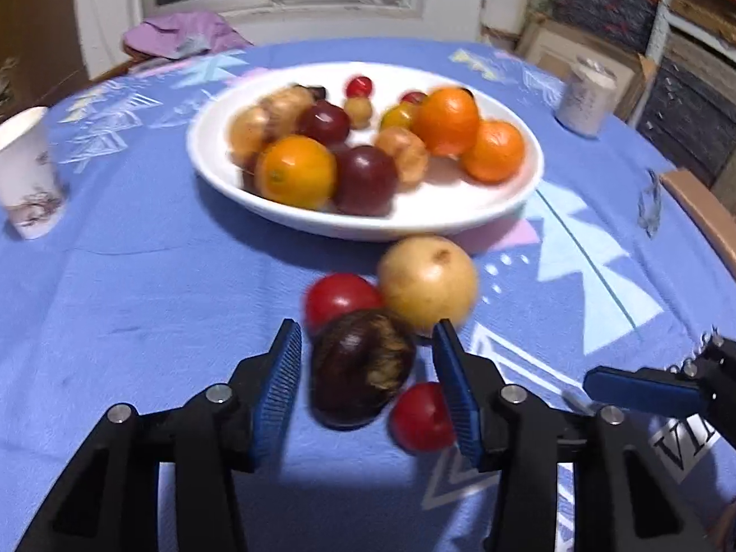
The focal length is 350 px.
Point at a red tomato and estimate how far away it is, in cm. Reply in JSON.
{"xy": [340, 297], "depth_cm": 13.5}
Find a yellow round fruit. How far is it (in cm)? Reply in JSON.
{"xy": [427, 283], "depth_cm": 13.5}
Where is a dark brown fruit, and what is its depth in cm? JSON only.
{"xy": [360, 368], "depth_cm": 10.7}
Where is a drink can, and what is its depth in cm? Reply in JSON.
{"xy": [584, 104], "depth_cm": 32.1}
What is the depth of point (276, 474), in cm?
10.5
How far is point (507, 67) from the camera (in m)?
0.50
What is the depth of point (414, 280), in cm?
13.6
